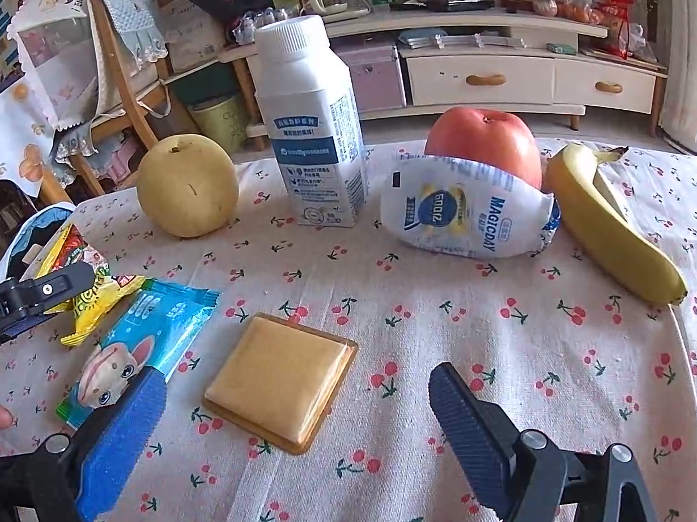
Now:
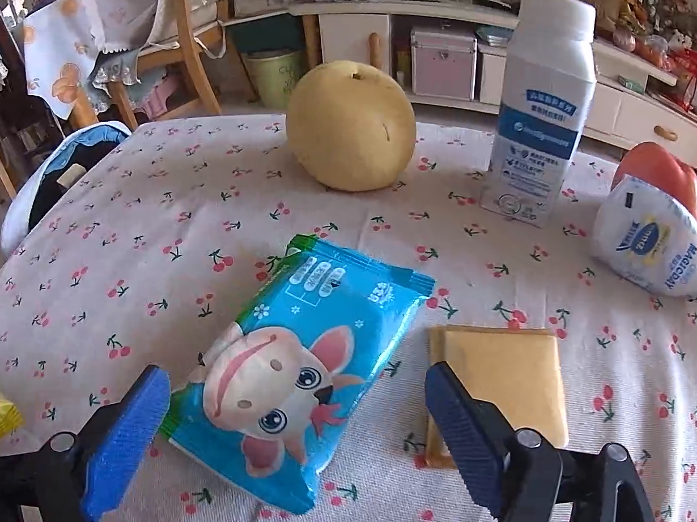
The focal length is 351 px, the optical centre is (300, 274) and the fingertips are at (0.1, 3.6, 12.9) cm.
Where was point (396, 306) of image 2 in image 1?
[183, 317]
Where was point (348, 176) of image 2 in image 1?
[186, 226]
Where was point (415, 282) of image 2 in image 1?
[207, 298]
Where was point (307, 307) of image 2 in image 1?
[135, 327]
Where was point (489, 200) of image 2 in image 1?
[299, 216]
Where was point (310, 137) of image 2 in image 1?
[150, 204]
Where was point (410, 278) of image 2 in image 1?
[204, 296]
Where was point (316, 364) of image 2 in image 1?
[133, 362]
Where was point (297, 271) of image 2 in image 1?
[133, 305]
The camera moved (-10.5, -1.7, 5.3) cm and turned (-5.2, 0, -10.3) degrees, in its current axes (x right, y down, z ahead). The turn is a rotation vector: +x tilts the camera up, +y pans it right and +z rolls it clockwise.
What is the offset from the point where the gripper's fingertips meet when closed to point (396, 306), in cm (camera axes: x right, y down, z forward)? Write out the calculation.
In image 1: (183, 317)
Lens distortion: small
Corrected for the turn = (183, 317) rotated by (5.2, 0, 10.3) degrees = (181, 264)
Shift in x = 181 - 396 = -215 px
Pixels from centre = 181 - 300 = -119 px
Depth = (focal length × move right - pixels from centre × move ahead) / shift = (351 × (-10.5) - (-119) × 5.3) / (-215) = (-3685.5 - (-630.7)) / (-215) = -3054.8 / (-215) = 14.2 cm
Right of the camera = (x - centre x) × depth / focal length = (396 - 300) × 14.2 / 351 = 3.9 cm
Down from the camera = (y - centre y) × depth / focal length = (306 - 274) × 14.2 / 351 = 1.3 cm
From the fingertips = (right, down, depth) - fingertips = (3.9, 1.3, 14.2) - (0.1, 3.6, 12.9) = (3.8, -2.3, 1.3) cm
Between the fingers? no
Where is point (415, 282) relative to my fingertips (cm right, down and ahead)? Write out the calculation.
In image 1: (207, 298)
Lens distortion: small
Corrected for the turn = (207, 298) rotated by (5.2, 0, 10.3) degrees = (207, 249)
Shift in x = 207 - 415 = -208 px
Pixels from centre = 207 - 300 = -93 px
Depth = (focal length × move right - pixels from centre × move ahead) / shift = (351 × (-10.5) - (-93) × 5.3) / (-208) = (-3685.5 - (-492.9)) / (-208) = -3192.6 / (-208) = 15.3 cm
Right of the camera ≈ 5.2 cm
Down from the camera ≈ 0.4 cm
From the fingertips = (right, down, depth) - fingertips = (5.2, 0.4, 15.3) - (0.1, 3.6, 12.9) = (5.1, -3.2, 2.4) cm
Between the fingers? no
